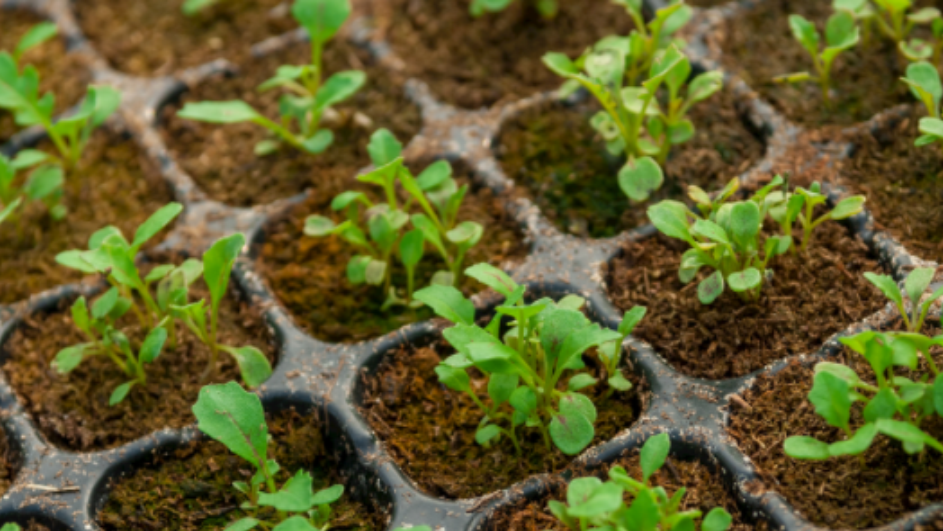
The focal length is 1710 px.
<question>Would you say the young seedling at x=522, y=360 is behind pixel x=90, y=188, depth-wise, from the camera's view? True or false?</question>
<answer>false</answer>
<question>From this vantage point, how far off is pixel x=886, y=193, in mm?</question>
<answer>314 mm</answer>
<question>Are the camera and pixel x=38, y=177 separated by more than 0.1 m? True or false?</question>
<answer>true</answer>
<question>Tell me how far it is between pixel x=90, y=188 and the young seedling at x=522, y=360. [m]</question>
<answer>0.121 m</answer>
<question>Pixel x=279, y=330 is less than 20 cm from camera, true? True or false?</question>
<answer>false</answer>
